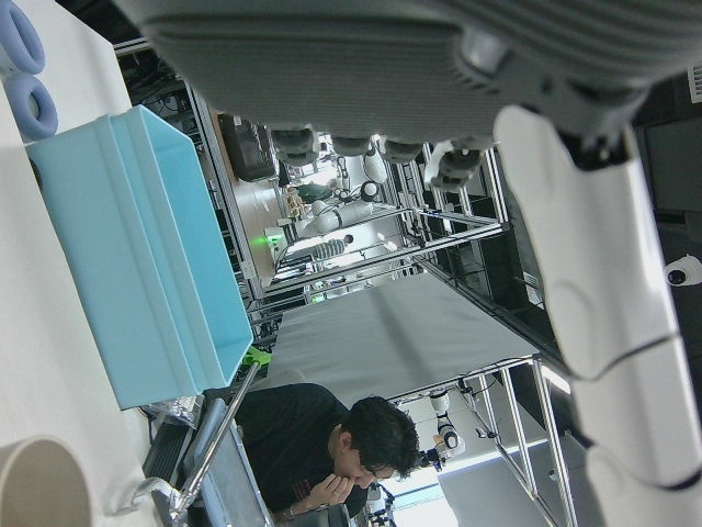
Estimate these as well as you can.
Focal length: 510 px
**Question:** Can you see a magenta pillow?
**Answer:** no

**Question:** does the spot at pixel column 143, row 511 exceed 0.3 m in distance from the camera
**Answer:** yes

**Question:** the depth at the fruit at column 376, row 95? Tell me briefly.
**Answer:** I can't spot any fruit.

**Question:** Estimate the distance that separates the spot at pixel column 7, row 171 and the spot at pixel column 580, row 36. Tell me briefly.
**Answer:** Around 0.546 m, point to point.

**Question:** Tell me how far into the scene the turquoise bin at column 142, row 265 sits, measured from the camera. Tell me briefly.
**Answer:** 0.541 m or so.

